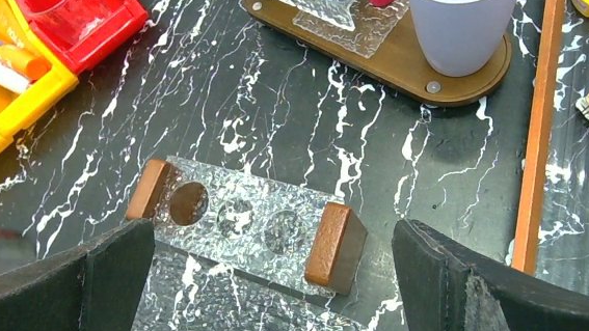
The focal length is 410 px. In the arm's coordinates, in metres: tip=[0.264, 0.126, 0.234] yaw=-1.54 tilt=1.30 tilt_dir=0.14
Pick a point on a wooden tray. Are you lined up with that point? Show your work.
Wooden tray: pixel (399, 64)
Going straight down, the gripper lands at: (371, 295)
Error right in the picture ≈ 0.047 m
Error up in the picture ≈ 0.200 m
Picture right, in the arm's axes = (cos(yaw), sin(yaw)) = (cos(-1.54), sin(-1.54)) = (0.031, -1.000)
Picture up, in the arm's axes = (-sin(yaw), cos(yaw)) = (1.000, 0.031)
Move = error right * picture right + error up * picture up = 0.047 * (0.031, -1.000) + 0.200 * (1.000, 0.031) = (0.201, -0.041) m
New position = tip + move = (0.264, 0.126) + (0.201, -0.041) = (0.465, 0.085) m
Length of the move = sqrt(0.201^2 + (-0.041)^2) = 0.205 m
Lined up (within 0.02 m)? 0.205 >= 0.02, so no
